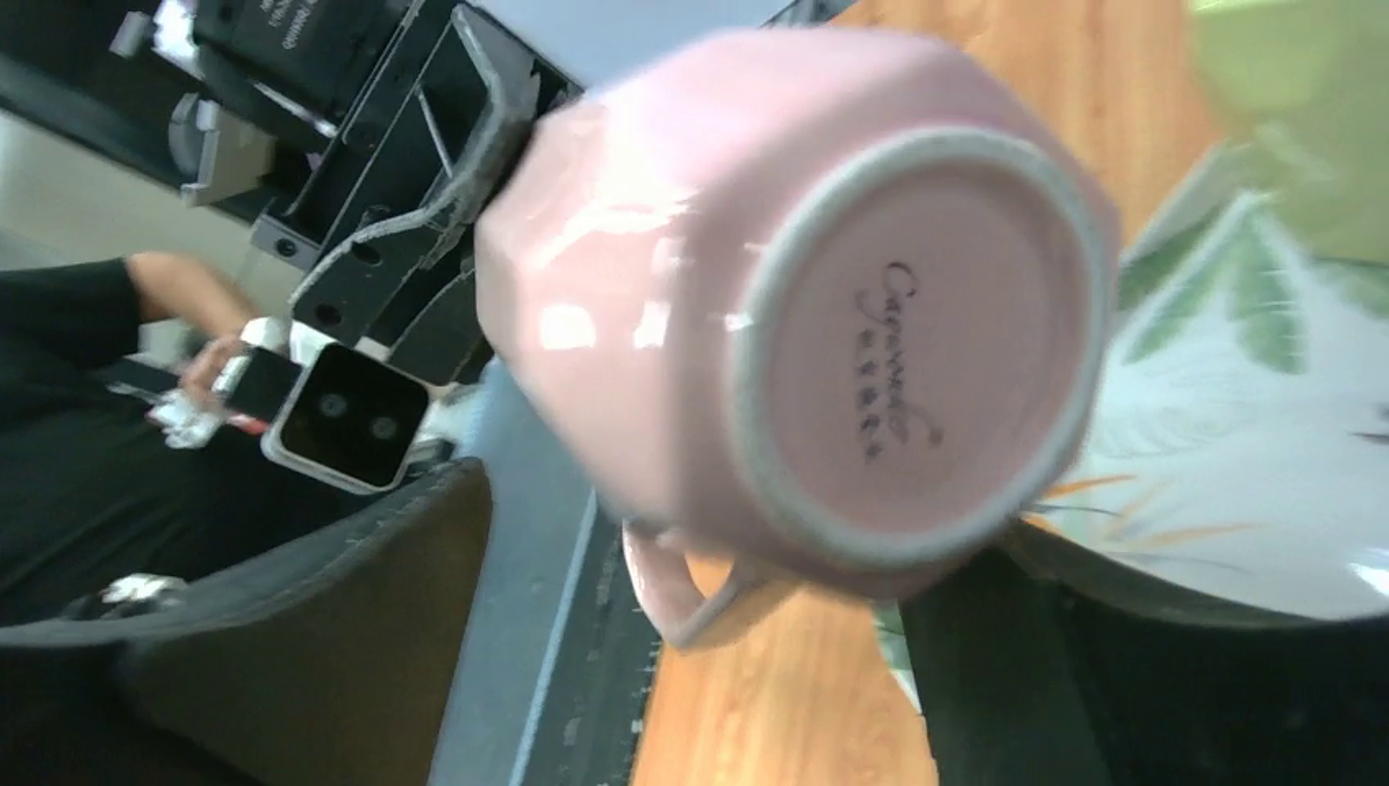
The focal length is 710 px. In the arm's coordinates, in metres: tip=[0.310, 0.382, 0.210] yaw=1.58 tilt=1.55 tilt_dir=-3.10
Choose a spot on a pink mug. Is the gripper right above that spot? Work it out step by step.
Pink mug: pixel (798, 236)
Spot straight below the gripper: (1052, 660)
Error right in the image ≈ 0.076 m, after correcting for the viewing angle (in raw pixels, the point is left of the landing spot)
Error up in the image ≈ -0.030 m, after correcting for the viewing angle (in raw pixels, the point is above the landing spot)
Image right, in the arm's axes = (cos(yaw), sin(yaw)) = (cos(1.58), sin(1.58)) = (-0.009, 1.000)
Image up, in the arm's axes = (-sin(yaw), cos(yaw)) = (-1.000, -0.009)
Move = error right × image right + error up × image up = 0.076 × (-0.009, 1.000) + (-0.030) × (-1.000, -0.009) = (0.029, 0.076) m
Target = tip + move = (0.310, 0.382) + (0.029, 0.076) = (0.339, 0.458) m
Length of the move = √(0.029² + 0.076²) = 0.081 m
Lined up (within 0.02 m)? 0.081 ≥ 0.02, so no
